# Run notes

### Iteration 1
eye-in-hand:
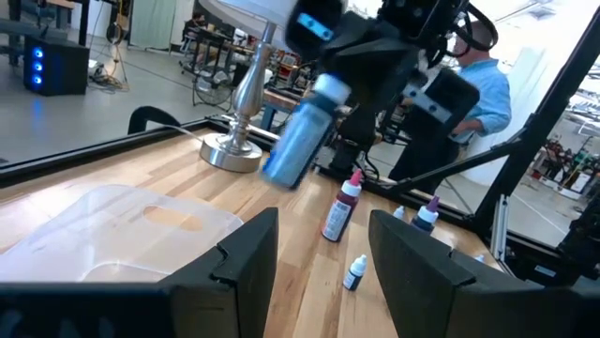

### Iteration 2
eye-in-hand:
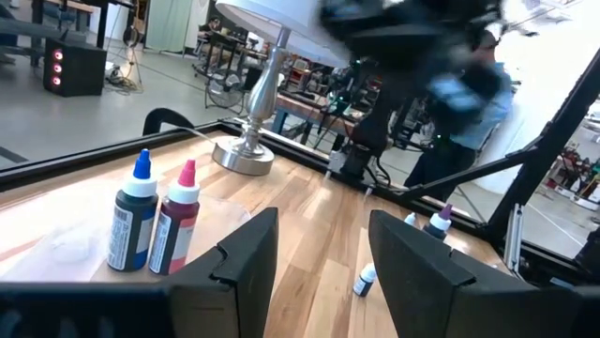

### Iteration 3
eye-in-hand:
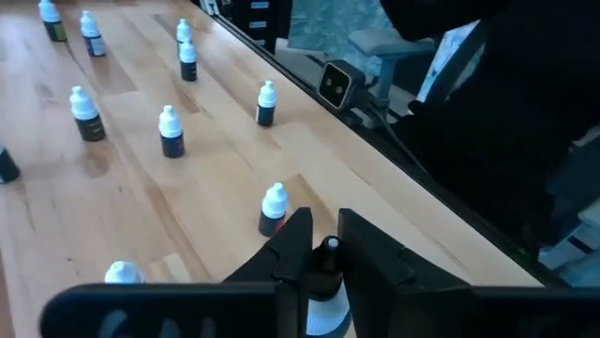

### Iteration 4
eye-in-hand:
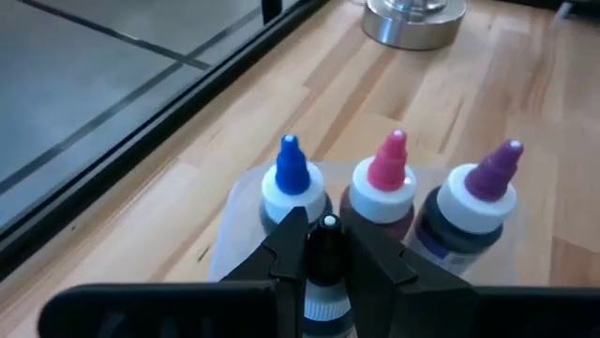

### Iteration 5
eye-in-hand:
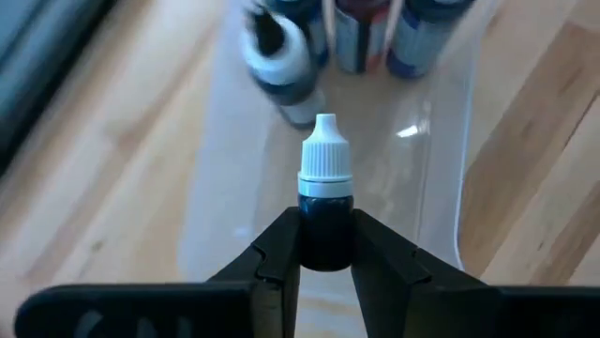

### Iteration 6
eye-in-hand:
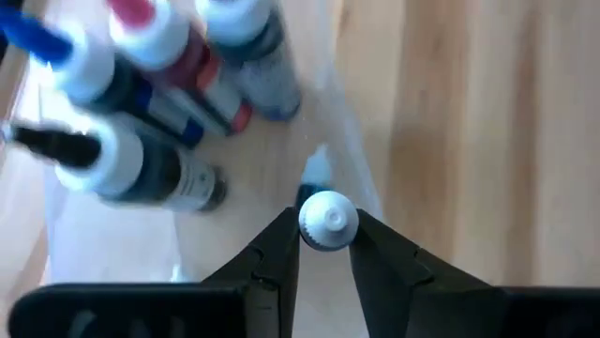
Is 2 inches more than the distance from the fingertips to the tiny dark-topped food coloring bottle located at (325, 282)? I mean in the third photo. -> yes
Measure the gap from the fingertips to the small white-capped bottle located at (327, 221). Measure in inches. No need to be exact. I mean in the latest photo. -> 1
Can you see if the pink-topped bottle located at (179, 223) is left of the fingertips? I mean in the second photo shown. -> yes
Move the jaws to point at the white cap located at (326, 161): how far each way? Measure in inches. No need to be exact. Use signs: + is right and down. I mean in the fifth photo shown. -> 0, -1
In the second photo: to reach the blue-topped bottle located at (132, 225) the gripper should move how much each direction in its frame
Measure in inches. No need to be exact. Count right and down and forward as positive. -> -6, 3, 5
